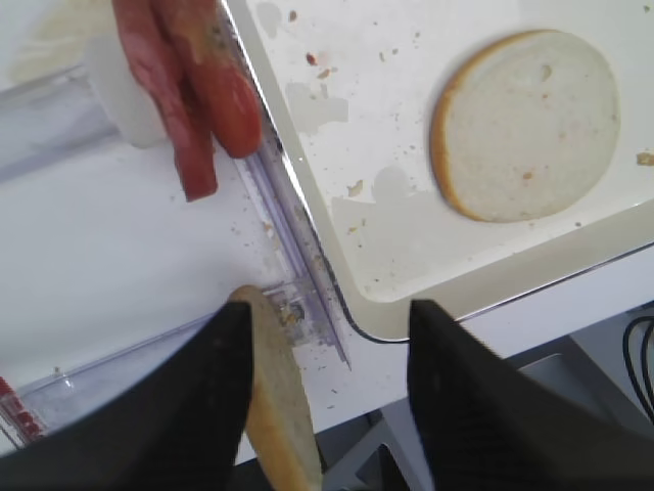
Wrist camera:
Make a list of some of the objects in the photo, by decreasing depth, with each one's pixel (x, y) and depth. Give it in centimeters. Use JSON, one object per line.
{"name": "bread slice", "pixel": [528, 125], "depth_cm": 25.0}
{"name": "white tray", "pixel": [351, 90], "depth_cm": 23.5}
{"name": "clear plastic container", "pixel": [44, 123], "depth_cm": 22.0}
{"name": "bread slice", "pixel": [279, 428], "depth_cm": 18.3}
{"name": "red sausage", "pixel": [230, 104], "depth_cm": 17.8}

